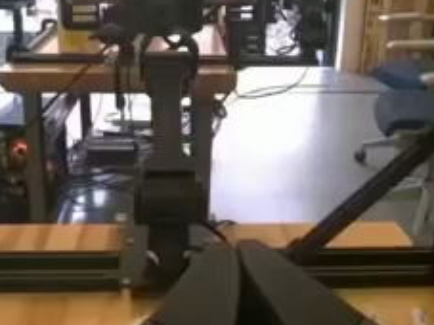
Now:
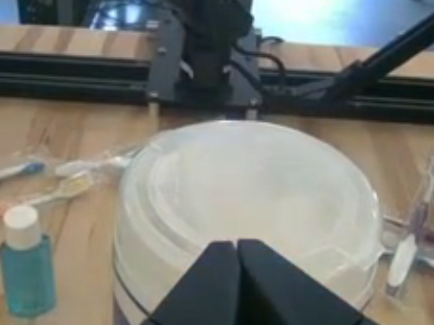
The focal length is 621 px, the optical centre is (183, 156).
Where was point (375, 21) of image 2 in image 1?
[327, 187]
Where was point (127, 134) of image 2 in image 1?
[105, 319]
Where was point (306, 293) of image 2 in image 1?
on the gripper
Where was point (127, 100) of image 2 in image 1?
[102, 287]
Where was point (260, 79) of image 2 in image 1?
hidden
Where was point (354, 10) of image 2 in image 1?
[306, 178]
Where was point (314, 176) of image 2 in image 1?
out of view
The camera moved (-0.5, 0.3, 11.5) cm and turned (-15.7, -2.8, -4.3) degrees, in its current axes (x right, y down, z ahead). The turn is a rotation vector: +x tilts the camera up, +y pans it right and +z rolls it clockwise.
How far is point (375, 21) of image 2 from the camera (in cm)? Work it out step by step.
Match in image 1: (327, 187)
Lens distortion: small
Without the rotation = (327, 187) rotated by (15.7, 2.8, 4.3) degrees = (367, 26)
Disparity in x = 367 - 375 = -8 px, too small to triangulate
Estimated depth: about 273.7 cm
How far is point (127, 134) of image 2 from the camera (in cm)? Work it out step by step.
Match in image 1: (105, 319)
Lens distortion: small
Without the rotation = (105, 319) rotated by (15.7, 2.8, 4.3) degrees = (133, 140)
Disparity in x = 133 - 127 = 6 px, too small to triangulate
Estimated depth: about 64.1 cm
